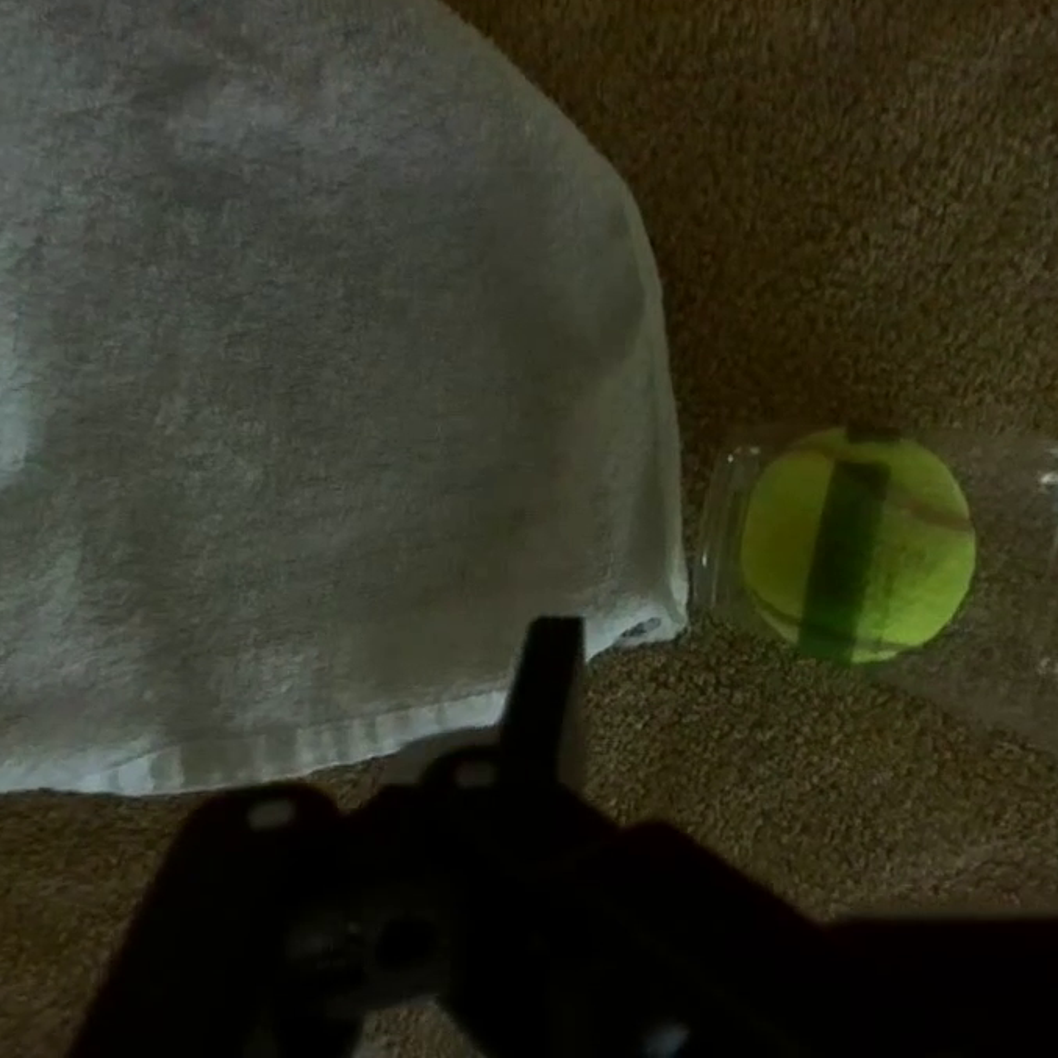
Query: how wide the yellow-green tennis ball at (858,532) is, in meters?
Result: 0.061 meters
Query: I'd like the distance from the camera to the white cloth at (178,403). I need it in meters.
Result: 0.333 meters
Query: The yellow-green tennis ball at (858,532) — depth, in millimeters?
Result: 287 millimeters
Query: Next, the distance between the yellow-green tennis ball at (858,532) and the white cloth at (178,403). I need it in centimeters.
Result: 19.9 centimeters
